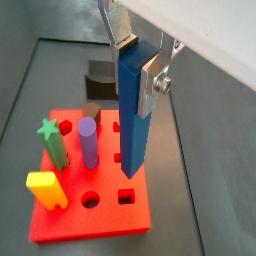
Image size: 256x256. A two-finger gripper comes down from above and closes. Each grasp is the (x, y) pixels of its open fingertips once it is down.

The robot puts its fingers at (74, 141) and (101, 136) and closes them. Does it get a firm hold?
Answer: Yes

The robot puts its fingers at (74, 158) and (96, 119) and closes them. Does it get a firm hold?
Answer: Yes

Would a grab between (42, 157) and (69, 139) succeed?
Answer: Yes

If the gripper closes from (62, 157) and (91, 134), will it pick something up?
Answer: No

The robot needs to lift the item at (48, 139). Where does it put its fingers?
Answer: [[37, 149], [66, 131]]

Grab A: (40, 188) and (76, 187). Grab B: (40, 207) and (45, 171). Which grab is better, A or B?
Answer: B

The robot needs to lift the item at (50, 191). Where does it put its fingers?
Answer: [[21, 194], [71, 180]]

